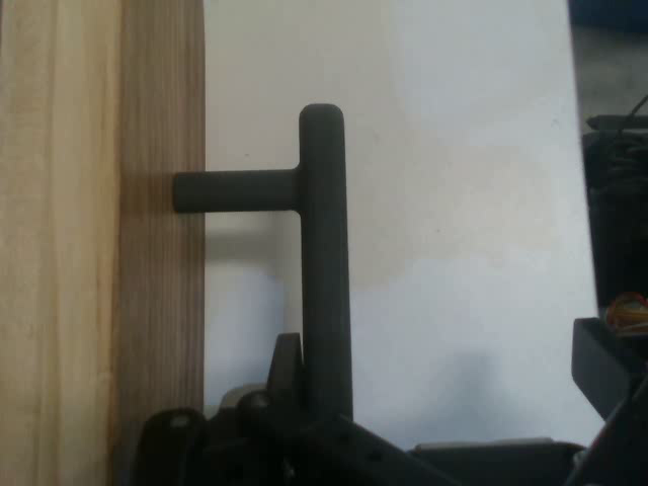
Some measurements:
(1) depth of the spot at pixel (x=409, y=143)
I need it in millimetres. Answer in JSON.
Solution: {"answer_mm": 268}
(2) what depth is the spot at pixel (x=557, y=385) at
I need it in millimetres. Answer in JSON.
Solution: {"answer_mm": 253}
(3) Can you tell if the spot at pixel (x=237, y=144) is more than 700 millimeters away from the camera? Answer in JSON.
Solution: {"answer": false}
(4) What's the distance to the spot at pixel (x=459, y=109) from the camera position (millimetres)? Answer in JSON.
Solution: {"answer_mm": 269}
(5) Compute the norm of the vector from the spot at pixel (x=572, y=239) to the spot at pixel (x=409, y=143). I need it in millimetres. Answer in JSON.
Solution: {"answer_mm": 80}
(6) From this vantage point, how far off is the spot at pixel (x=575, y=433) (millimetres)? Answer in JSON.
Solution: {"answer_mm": 250}
